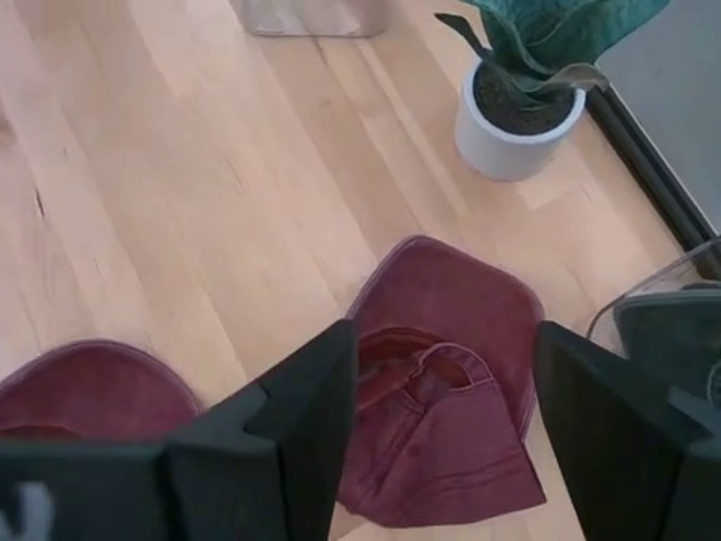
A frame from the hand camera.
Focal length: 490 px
pixel <340, 128> vs pixel <688, 301>, which is further away
Answer:
Pixel <340, 128> lies farther out.
Camera-to-pixel <654, 445> range, in m?
Answer:
0.061 m, roughly.
How far off is pixel <173, 380> from whoever took this picture, in m?
Answer:
Roughly 0.401 m.
Guess how far pixel <502, 280> is from the lens. (Unit: m)
Answer:
Maybe 0.399 m.
Next, the distance between pixel <530, 241> and pixel <283, 134>. (Unit: m)
Answer:
Roughly 0.245 m.
